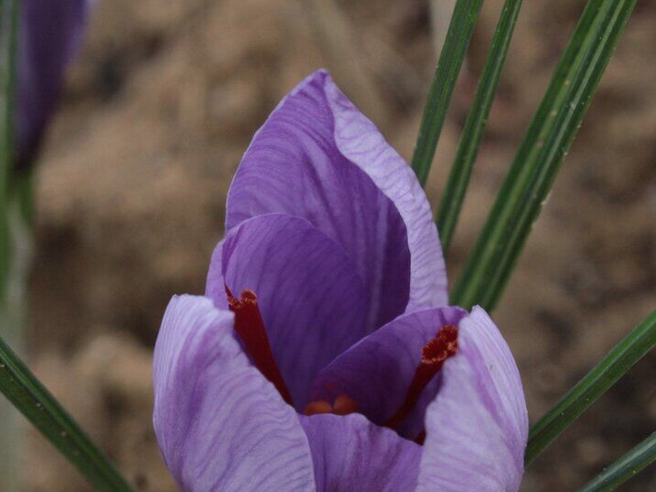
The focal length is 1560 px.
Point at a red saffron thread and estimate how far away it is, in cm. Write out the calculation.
Location: (255, 337)
Endpoints: (227, 284), (292, 405)
Size in the image = √((292 - 227)² + (405 - 284)²) = 137 px
Physical size ≈ 1.2 cm
Depth = focal length · physical size / size in the image = 1560 · 1.2 / 137 = 13.7 cm
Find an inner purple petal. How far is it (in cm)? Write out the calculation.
Location: (325, 194)
Endpoints: (266, 122), (407, 303)
Size in the image = √((407 - 266)² + (303 - 122)²) = 229 px
Physical size ≈ 2.1 cm
Depth = focal length · physical size / size in the image = 1560 · 2.1 / 229 = 14.3 cm
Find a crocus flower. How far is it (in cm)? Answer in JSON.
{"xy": [338, 364], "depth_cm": 14.2}
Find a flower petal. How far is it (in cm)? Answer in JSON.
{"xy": [460, 460], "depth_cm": 12.4}
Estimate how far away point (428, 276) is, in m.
0.136
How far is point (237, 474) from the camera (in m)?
0.128
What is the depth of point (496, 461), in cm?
12.6
